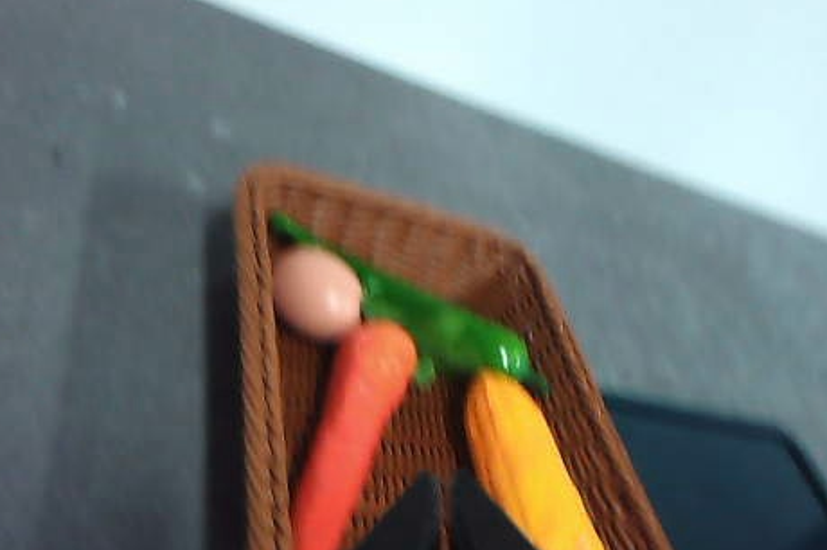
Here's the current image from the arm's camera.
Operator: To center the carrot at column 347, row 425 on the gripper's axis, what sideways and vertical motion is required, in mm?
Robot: left by 44 mm, down by 107 mm
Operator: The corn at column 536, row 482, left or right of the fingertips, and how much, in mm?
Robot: right by 41 mm
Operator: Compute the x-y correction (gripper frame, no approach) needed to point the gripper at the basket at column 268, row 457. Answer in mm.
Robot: left by 66 mm, down by 89 mm
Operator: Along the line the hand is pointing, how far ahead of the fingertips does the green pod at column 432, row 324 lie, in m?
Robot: roughly 0.297 m
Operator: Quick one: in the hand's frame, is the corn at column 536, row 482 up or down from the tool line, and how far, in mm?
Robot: down by 138 mm
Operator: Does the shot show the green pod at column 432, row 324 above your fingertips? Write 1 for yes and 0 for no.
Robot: 1
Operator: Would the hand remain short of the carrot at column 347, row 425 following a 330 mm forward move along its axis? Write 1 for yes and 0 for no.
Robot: 0
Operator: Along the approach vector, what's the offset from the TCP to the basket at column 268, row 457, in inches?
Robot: roughly 6.1 in
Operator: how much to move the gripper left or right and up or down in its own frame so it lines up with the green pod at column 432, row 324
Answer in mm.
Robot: left by 8 mm, down by 94 mm
